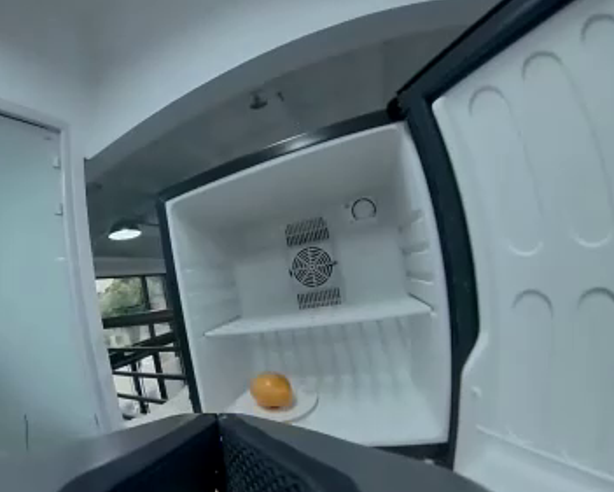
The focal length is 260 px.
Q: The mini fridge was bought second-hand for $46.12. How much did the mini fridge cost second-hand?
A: $46.12
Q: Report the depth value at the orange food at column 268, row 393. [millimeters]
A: 404
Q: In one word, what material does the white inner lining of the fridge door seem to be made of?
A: Plastic
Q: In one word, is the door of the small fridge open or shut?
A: Open
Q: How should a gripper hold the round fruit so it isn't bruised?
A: Gently, around its sides
